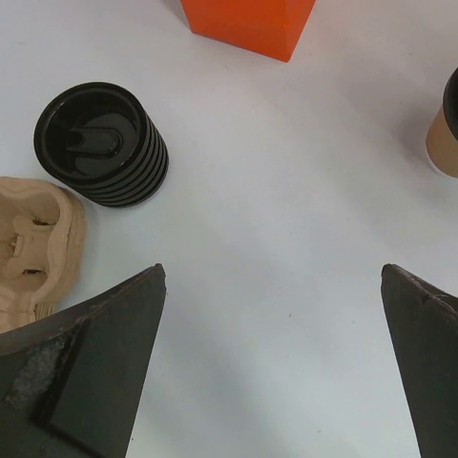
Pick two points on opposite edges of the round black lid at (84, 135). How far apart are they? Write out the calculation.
True size ≈ 8.7 cm
Opposite edges: (42, 163), (137, 102)
Size in pixels = √((137 - 42)² + (163 - 102)²) = 113 px
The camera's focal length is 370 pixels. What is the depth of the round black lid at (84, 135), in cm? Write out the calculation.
Depth = focal length · true size / size in pixels = 370 · 8.7 / 113 = 28.5 cm
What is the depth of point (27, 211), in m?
0.320
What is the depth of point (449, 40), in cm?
37.1
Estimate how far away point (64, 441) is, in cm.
8.1
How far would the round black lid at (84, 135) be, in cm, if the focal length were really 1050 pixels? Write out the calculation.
Depth = focal length · true size / size in pixels = 1050 · 8.7 / 113 = 80.8 cm
